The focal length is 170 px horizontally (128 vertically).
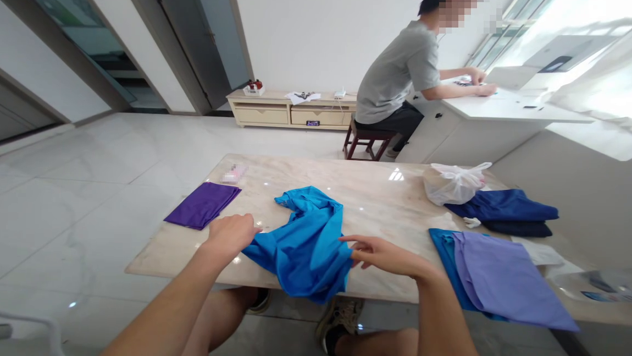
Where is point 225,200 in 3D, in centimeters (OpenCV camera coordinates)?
(-34.8, 11.1, 62.3)

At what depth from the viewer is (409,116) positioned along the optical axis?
3.690 ft

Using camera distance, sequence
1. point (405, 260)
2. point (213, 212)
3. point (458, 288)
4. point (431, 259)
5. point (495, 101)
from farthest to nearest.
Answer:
point (495, 101) → point (213, 212) → point (431, 259) → point (458, 288) → point (405, 260)

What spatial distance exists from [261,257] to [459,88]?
1301 millimetres

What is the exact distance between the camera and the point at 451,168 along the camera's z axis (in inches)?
25.39

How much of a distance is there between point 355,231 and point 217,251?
43.3cm

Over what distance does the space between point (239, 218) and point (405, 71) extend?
45.78 inches

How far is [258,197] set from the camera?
0.655 metres

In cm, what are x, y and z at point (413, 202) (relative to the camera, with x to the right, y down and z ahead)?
(38.4, 13.2, 70.6)

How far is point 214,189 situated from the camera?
0.662 metres

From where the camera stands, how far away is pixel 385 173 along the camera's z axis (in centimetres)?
83.5

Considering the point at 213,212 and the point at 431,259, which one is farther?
the point at 213,212

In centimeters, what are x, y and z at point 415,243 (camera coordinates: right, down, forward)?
(30.5, 27.1, 54.8)

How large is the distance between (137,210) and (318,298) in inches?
51.84

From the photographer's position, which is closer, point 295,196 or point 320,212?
point 320,212

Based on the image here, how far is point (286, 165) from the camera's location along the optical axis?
2.765 feet

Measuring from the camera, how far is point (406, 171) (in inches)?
33.66

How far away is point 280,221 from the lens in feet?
1.905

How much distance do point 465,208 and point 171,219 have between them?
3.397ft

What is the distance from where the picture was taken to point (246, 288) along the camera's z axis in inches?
20.84

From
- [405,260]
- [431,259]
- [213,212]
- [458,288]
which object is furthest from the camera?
[213,212]

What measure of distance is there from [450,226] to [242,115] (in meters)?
2.178

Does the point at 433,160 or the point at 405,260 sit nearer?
the point at 405,260
